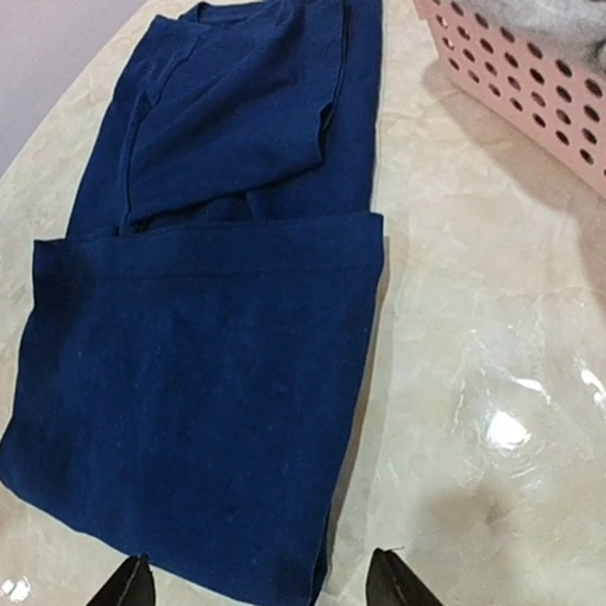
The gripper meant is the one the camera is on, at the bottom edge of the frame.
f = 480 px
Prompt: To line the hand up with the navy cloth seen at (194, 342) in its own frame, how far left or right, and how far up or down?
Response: left 3.2cm; down 2.2cm

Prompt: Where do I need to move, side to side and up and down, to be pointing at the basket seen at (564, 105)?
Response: right 12.8cm; up 10.9cm

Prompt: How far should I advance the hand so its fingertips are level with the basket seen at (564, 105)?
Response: about 11.6cm

